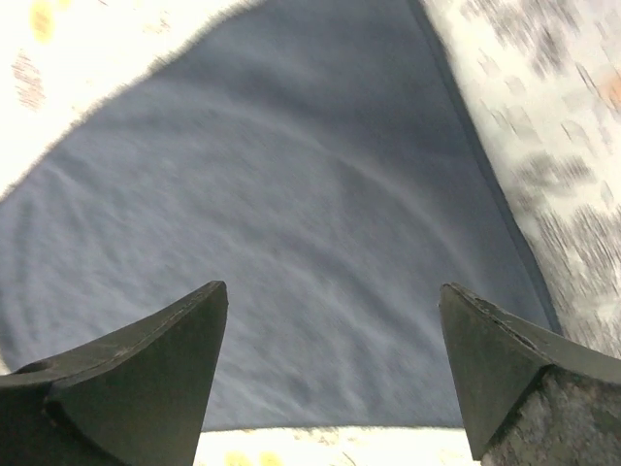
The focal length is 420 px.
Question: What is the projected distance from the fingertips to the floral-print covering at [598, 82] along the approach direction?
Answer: 3.2 in

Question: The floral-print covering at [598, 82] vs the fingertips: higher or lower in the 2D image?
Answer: Higher

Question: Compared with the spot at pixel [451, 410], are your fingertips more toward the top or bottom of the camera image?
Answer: Top

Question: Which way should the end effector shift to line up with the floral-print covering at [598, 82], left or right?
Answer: Right

